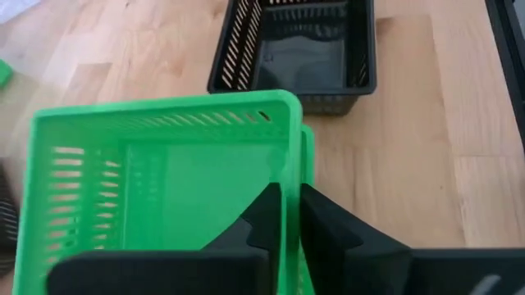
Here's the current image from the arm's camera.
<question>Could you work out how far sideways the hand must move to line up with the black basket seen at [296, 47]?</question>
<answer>0.020 meters right</answer>
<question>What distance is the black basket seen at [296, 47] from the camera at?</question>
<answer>0.253 meters</answer>
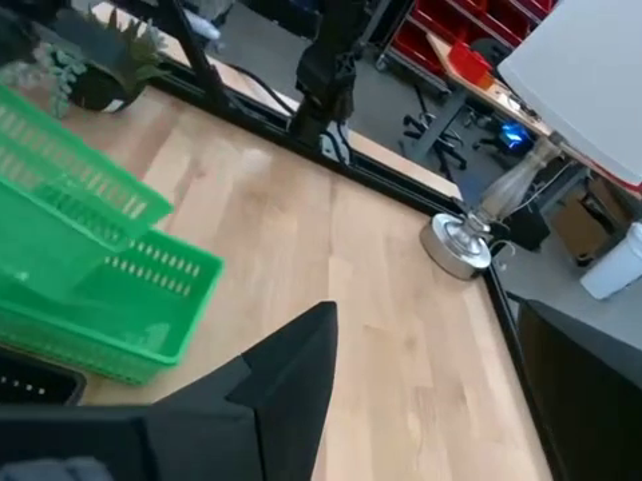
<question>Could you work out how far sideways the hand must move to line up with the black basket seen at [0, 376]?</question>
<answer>0.231 meters left</answer>
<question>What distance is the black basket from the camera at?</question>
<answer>0.246 meters</answer>
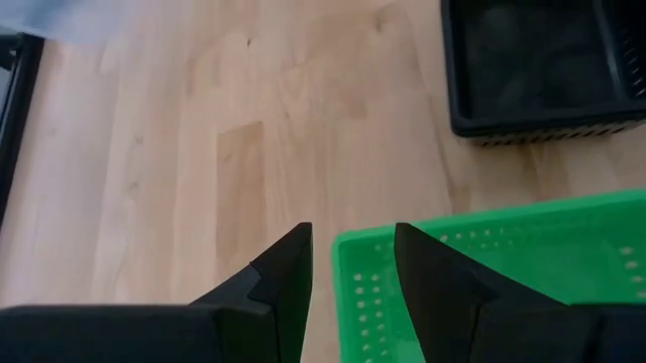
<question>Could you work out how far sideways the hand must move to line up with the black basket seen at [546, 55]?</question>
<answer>0.140 meters right</answer>
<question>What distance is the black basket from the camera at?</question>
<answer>0.221 meters</answer>
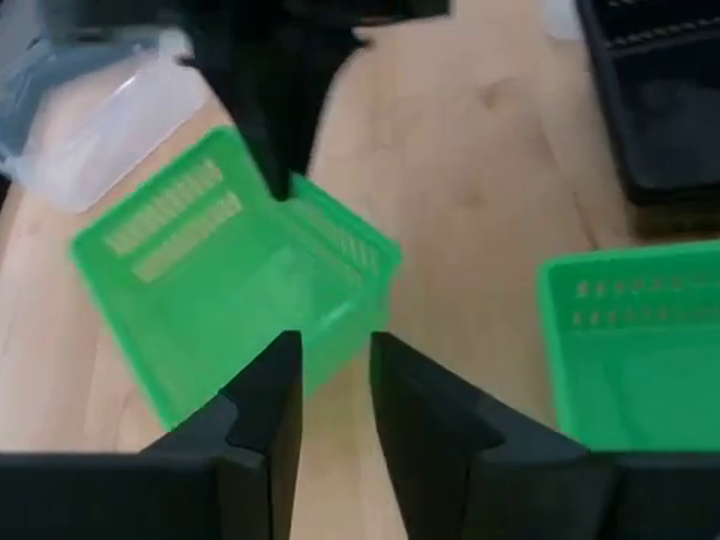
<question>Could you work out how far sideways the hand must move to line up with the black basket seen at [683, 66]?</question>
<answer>0.221 meters right</answer>
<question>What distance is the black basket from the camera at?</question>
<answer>0.287 meters</answer>
